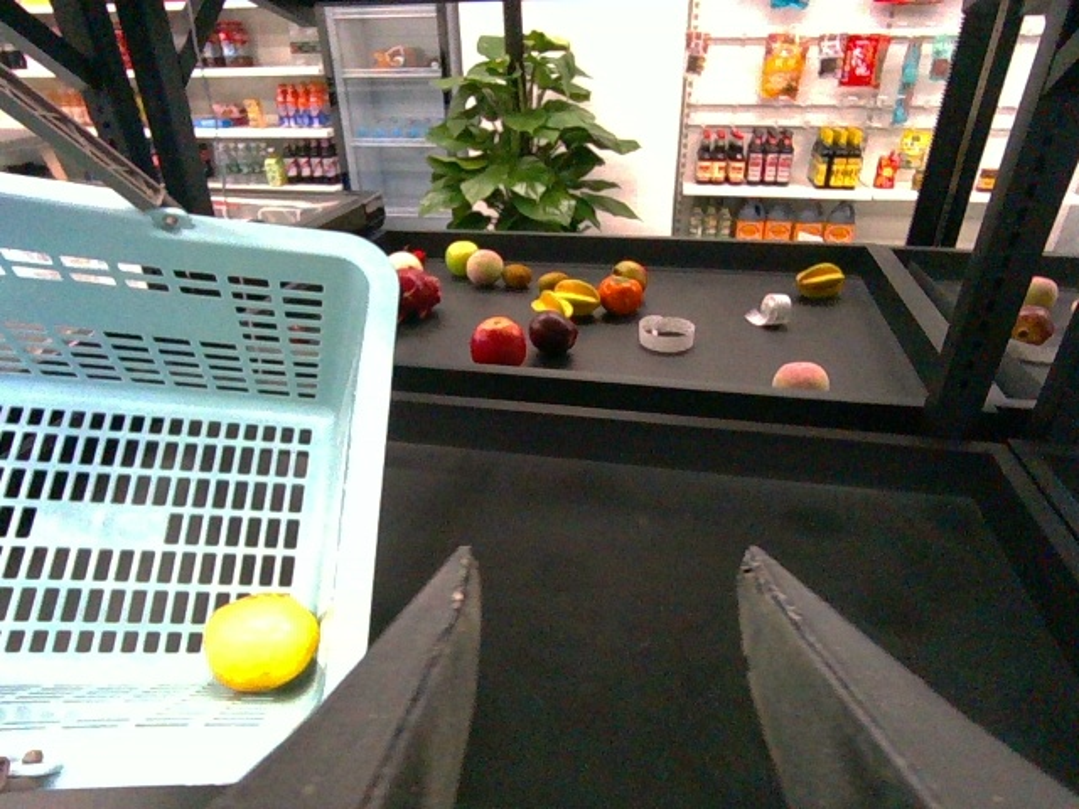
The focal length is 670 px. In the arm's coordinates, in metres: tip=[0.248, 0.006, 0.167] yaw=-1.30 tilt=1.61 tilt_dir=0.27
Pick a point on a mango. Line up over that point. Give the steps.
Mango: pixel (262, 641)
Going straight down, the gripper lands: below the image
Offset right in the image: about -0.180 m
Offset up in the image: about 0.205 m
Image right, in the arm's axes = (cos(yaw), sin(yaw)) = (cos(-1.30), sin(-1.30)) = (0.267, -0.964)
Image up, in the arm's axes = (-sin(yaw), cos(yaw)) = (0.964, 0.267)
Move = offset right * image right + offset up * image up = -0.180 * (0.267, -0.964) + 0.205 * (0.964, 0.267) = (0.150, 0.228) m
Target = tip + move = (0.248, 0.006) + (0.150, 0.228) = (0.398, 0.234) m
Distance to move = sqrt(0.150^2 + 0.228^2) = 0.273 m
Lined up already (within 0.02 m)? 0.273 >= 0.02, so no
